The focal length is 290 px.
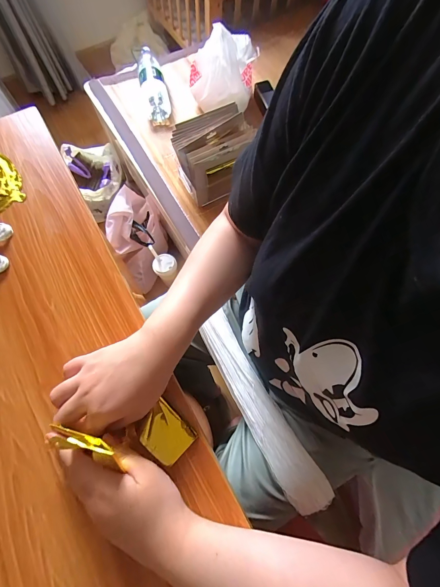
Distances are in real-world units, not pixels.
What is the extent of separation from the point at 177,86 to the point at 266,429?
1.034 metres

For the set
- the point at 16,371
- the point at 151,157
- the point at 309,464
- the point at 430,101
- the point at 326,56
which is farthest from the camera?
the point at 151,157

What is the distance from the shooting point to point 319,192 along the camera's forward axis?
0.230 m

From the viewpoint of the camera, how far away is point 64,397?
11.58 inches

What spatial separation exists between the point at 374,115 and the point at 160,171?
2.597 feet

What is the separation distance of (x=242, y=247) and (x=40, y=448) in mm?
358

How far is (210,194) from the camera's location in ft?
2.705

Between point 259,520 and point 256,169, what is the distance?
0.554 m

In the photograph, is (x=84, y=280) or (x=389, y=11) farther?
(x=84, y=280)

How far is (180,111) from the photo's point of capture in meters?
0.972

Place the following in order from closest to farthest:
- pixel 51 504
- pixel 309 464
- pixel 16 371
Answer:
pixel 51 504 < pixel 16 371 < pixel 309 464

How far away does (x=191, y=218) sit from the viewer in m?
0.815

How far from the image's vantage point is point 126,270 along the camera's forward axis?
1092 mm

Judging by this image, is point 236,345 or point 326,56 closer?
point 326,56

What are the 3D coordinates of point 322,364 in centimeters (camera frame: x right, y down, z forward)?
(10.3, 7.2, 28.8)

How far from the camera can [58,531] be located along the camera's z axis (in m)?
0.302

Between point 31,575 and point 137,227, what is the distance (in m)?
0.949

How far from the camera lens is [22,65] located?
1403mm

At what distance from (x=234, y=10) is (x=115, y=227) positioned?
3.099 ft

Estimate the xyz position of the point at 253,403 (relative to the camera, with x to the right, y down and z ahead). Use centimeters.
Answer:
(6.1, 20.0, 52.0)

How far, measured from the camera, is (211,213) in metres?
0.841

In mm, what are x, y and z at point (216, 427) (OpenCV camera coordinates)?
(-12, 479, 1018)

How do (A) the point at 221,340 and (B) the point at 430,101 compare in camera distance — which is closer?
(B) the point at 430,101
